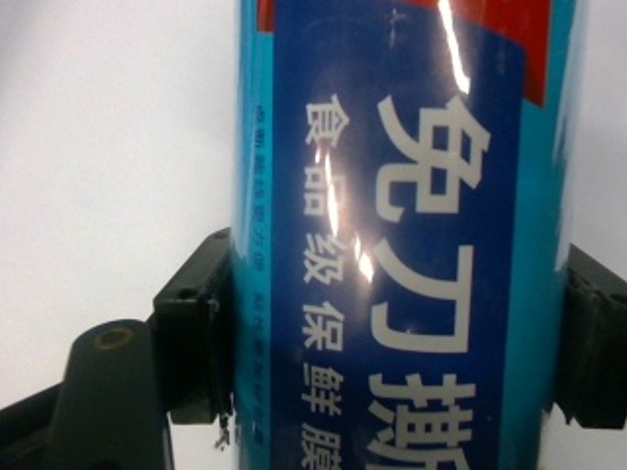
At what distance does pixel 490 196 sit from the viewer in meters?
0.06

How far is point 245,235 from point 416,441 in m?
0.04

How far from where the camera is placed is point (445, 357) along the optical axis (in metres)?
0.06

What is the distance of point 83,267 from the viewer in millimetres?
238

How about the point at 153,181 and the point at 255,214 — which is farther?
the point at 153,181

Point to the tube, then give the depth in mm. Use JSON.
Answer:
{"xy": [404, 243], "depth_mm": 60}

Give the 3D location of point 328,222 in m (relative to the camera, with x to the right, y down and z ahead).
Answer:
(0.002, -0.002, 0.063)

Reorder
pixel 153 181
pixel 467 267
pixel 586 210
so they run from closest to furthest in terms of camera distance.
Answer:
pixel 467 267 < pixel 586 210 < pixel 153 181

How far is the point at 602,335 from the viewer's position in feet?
0.22

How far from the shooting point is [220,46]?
22.7cm

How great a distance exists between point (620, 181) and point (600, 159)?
0.01 meters

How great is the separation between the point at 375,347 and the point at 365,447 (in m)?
0.02

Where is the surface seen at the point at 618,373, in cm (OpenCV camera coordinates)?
(5.1, 2.3, 6.8)

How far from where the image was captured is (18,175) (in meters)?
0.25

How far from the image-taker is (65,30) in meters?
0.25

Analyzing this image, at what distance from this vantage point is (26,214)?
24.7 cm

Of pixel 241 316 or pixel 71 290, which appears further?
pixel 71 290

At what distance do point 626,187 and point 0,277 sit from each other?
0.33m
